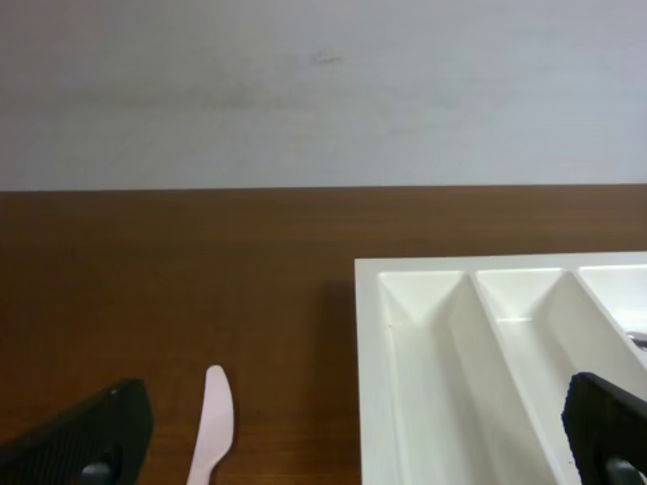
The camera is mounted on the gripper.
Projected onto the approach axis, the distance from the fingertips to the tray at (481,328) comes to 185 mm.
With the gripper as reference, the tray sits to the right.
